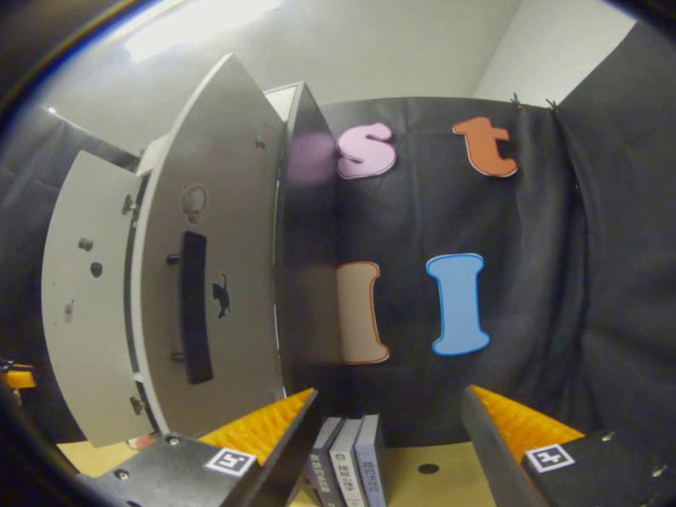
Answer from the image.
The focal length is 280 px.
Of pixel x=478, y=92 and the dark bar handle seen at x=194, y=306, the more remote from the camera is pixel x=478, y=92.
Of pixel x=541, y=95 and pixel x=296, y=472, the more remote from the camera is pixel x=541, y=95.
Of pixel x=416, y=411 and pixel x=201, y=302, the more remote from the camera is pixel x=416, y=411.
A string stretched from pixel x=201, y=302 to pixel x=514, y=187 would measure 35 inches.
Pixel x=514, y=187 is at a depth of 28 inches.
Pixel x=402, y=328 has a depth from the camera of 28 inches.
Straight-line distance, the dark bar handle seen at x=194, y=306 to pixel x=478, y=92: 94 inches.
